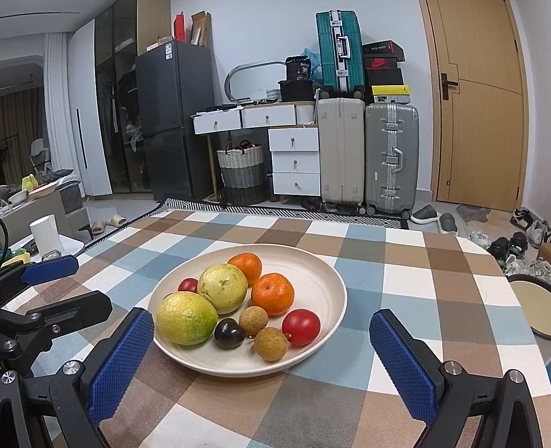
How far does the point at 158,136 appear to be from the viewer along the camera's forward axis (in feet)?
7.09

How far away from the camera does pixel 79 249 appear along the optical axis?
26.61 inches

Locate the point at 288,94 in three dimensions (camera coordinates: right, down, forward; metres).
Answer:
(0.105, -0.966, 1.797)

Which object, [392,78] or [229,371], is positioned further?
[392,78]

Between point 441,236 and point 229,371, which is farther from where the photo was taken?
point 441,236

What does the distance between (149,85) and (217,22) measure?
92.2 cm

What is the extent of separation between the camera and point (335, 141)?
173.2 centimetres

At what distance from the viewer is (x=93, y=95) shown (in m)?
2.40

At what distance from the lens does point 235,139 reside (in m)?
2.21

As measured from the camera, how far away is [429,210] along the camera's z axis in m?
1.65

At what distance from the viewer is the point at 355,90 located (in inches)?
64.70

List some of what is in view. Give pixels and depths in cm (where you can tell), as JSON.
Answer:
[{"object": "checked cloth", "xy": [399, 264], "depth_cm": 33.9}, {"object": "cream plate", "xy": [327, 285], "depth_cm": 28.5}, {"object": "round dark-rimmed tray", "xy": [540, 307]}]

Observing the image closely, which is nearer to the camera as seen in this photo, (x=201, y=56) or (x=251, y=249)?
(x=251, y=249)

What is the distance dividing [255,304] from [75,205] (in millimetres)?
1974

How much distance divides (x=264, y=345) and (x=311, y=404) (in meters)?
0.06

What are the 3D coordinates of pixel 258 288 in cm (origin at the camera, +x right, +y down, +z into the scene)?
(-1.6, 6.4, 25.7)

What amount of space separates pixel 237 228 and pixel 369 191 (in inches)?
57.93

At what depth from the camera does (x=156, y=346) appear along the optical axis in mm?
224
